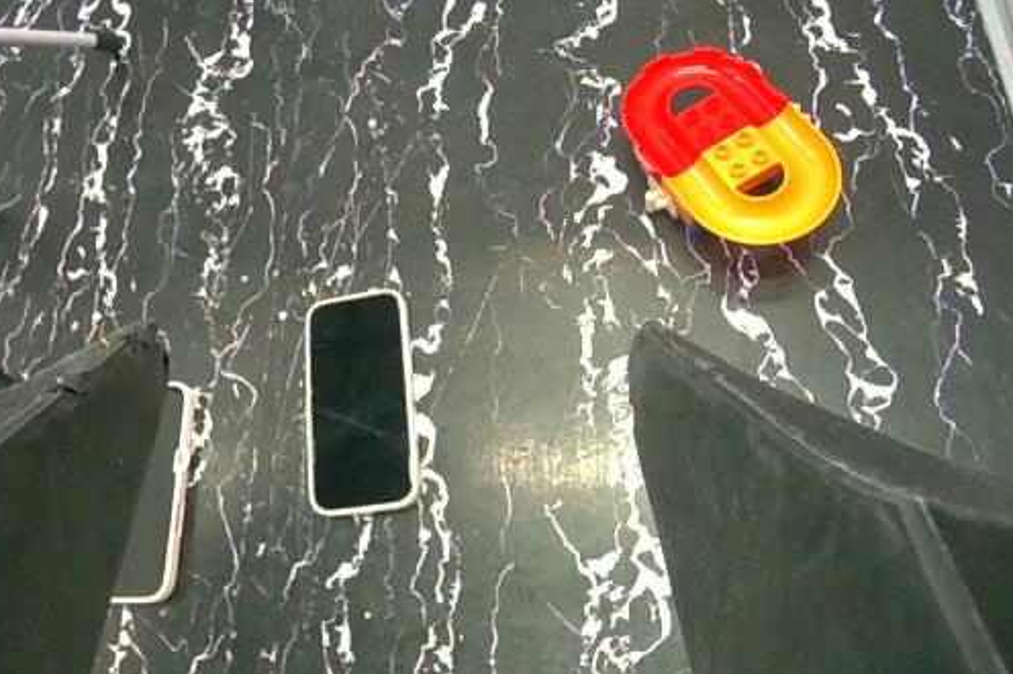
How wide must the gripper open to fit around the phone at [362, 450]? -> approx. 7.4 cm
